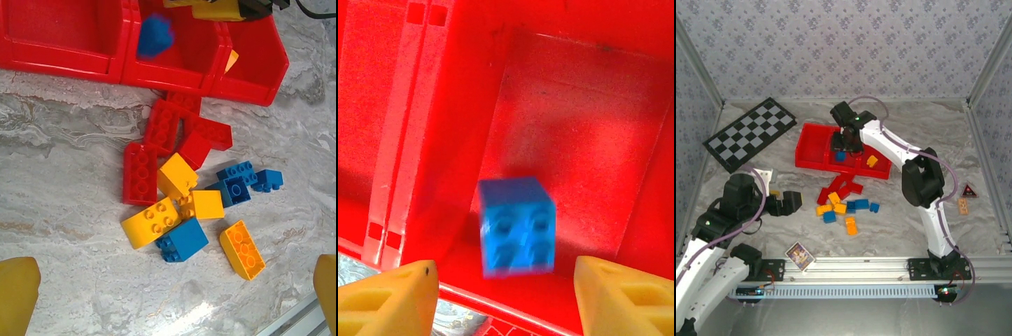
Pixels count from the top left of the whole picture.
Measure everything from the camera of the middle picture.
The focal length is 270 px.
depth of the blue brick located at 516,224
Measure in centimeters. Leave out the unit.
12.6
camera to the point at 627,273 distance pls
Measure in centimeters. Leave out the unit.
7.6
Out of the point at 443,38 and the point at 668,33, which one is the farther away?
point at 668,33
